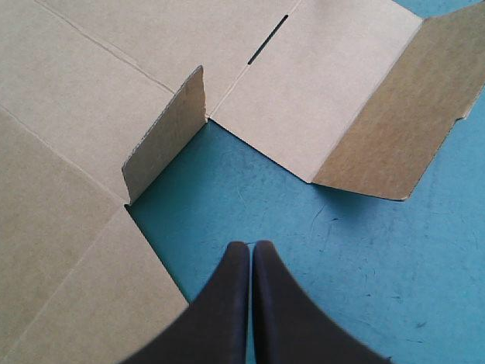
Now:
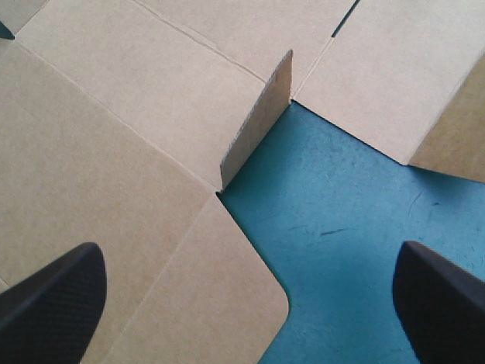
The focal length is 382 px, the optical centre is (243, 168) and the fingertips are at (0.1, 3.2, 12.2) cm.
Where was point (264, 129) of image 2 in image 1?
[177, 143]
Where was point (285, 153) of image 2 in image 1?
[200, 169]
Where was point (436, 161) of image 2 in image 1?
[334, 178]
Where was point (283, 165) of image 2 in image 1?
[197, 181]
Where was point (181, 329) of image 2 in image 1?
[75, 349]
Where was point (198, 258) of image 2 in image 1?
[100, 273]
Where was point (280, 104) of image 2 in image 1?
[194, 120]
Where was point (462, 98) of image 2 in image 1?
[358, 124]
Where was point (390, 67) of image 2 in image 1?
[299, 95]
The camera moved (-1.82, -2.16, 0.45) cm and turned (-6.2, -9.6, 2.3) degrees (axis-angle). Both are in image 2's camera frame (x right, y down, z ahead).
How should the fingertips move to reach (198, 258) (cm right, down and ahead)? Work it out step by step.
Same point in image 1: (100, 273)
Lens distortion: small
Without the rotation = (100, 273) rotated by (6.2, 9.6, -2.3) degrees = (175, 230)
Parallax in y = 230 - 258 = -28 px
Pixels from centre = 230 - 168 = 62 px
Depth = (focal length × move down - pixels from centre × move ahead) / parallax = (382 × (-2.16) - 62 × 0.45) / (-28) = (-825.12 - 27.9) / (-28) = -853.02 / (-28) = 30.5 cm
Right of the camera = (x - centre x) × depth / focal length = (198 - 243) × 30.5 / 382 = -3.6 cm
Down from the camera = (y - centre y) × depth / focal length = (258 - 168) × 30.5 / 382 = 7.2 cm
From the fingertips = (right, down, depth) - fingertips = (-3.6, 7.2, 30.5) - (0.1, 3.2, 12.2) = (-3.7, 4.0, 18.3) cm
Between the fingers? no
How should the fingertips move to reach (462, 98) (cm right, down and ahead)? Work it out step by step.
Same point in image 1: (358, 124)
Lens distortion: small, but the shift is too small to rely on once the turn is undone
Depth ≈ 28.1 cm
Right of the camera ≈ 15.9 cm
Down from the camera ≈ -5.1 cm
From the fingertips = (right, down, depth) - fingertips = (15.9, -5.1, 28.1) - (0.1, 3.2, 12.2) = (15.8, -8.3, 15.9) cm
Between the fingers? no
